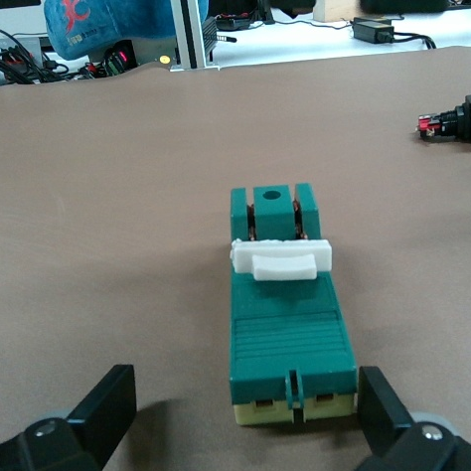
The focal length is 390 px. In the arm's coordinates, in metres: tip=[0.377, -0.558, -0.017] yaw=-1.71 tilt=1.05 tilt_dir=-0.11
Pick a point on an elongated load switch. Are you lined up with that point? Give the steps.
Elongated load switch: at (290, 321)
Going straight down, the gripper lands at: (247, 388)
Error right in the image ≈ 0.020 m
Error up in the image ≈ 0.004 m
Image right, in the arm's axes = (cos(yaw), sin(yaw)) = (cos(-1.71), sin(-1.71)) = (-0.139, -0.990)
Image up, in the arm's axes = (-sin(yaw), cos(yaw)) = (0.990, -0.139)
Move = error right * image right + error up * image up = 0.020 * (-0.139, -0.990) + 0.004 * (0.990, -0.139) = (0.001, -0.020) m
Goal = tip + move = (0.377, -0.558) + (0.001, -0.020) = (0.378, -0.578) m
Distance to move = sqrt(0.001^2 + (-0.020)^2) = 0.02002 m
Lined up (within 0.02 m)? 0.02002 >= 0.02, so no
